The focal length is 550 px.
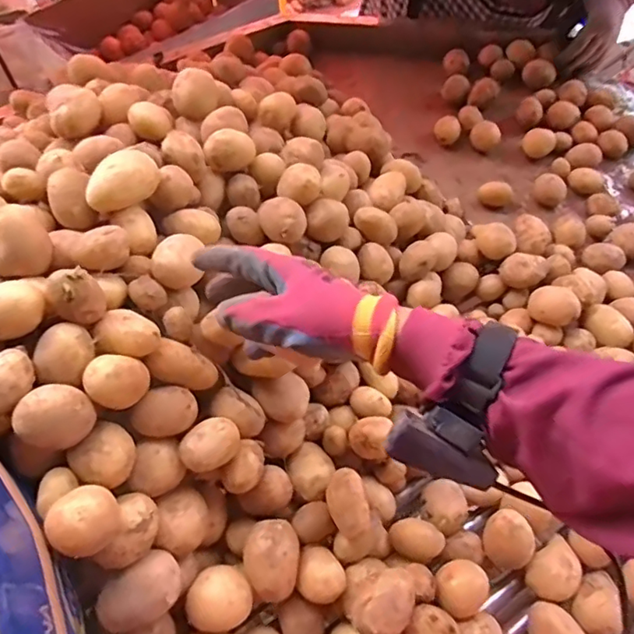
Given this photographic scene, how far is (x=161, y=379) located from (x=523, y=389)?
0.949 ft

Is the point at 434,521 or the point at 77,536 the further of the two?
the point at 434,521

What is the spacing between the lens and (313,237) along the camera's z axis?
594 millimetres

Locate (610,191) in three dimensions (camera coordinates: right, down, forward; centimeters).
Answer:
(42.9, -18.4, 80.6)

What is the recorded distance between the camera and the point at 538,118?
2.710ft

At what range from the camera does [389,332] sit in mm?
359

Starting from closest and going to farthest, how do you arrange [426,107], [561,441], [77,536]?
[561,441], [77,536], [426,107]

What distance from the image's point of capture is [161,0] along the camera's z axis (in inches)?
43.30

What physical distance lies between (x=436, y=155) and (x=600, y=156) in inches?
9.10

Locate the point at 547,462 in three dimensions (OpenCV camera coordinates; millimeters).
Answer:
(136, 86, 326)

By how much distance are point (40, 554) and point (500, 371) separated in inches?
12.32

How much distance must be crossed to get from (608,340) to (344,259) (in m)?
0.32

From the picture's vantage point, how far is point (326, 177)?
24.02 inches

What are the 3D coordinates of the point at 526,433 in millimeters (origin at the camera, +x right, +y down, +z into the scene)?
(124, 69, 326)

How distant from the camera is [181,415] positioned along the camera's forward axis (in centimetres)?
45.1

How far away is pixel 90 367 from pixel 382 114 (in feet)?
2.17

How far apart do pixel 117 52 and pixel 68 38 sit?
0.09 m

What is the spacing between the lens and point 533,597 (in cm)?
50.3

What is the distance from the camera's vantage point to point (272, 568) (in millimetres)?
451

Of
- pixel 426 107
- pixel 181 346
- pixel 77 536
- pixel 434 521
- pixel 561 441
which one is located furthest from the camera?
pixel 426 107

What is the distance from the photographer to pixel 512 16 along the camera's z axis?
0.92 metres

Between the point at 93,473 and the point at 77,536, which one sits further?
the point at 93,473
